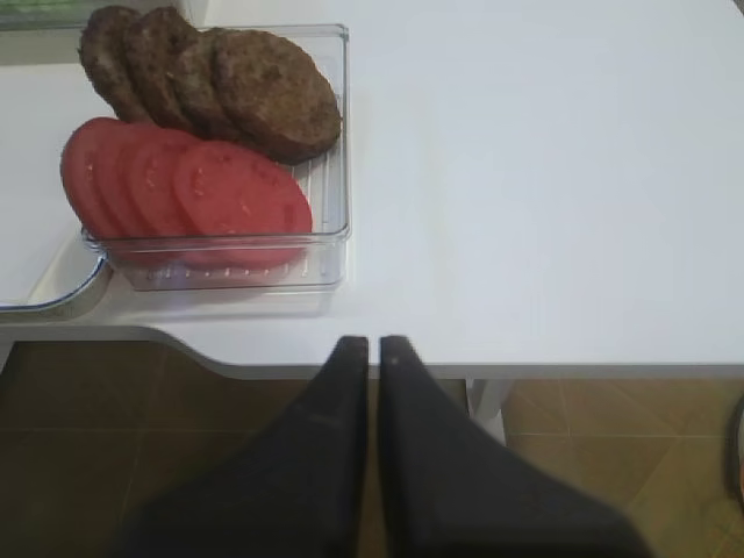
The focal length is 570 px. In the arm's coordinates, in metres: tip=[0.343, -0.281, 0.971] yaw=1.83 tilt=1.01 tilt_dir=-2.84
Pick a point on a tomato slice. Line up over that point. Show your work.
Tomato slice: at (84, 145)
Going straight down, the gripper lands at: (394, 531)
Offset right in the picture ≈ -0.151 m
Offset up in the picture ≈ 0.167 m
Picture right, in the arm's axes = (cos(yaw), sin(yaw)) = (cos(1.83), sin(1.83)) = (-0.256, 0.967)
Picture up, in the arm's axes = (-sin(yaw), cos(yaw)) = (-0.967, -0.256)
Move = offset right * picture right + offset up * picture up = -0.151 * (-0.256, 0.967) + 0.167 * (-0.967, -0.256) = (-0.123, -0.189) m
New position = tip + move = (0.343, -0.281) + (-0.123, -0.189) = (0.220, -0.470) m
Length of the move = sqrt((-0.123)^2 + (-0.189)^2) = 0.225 m
Lined up to begin with (within 0.02 m)? 0.225 >= 0.02, so no
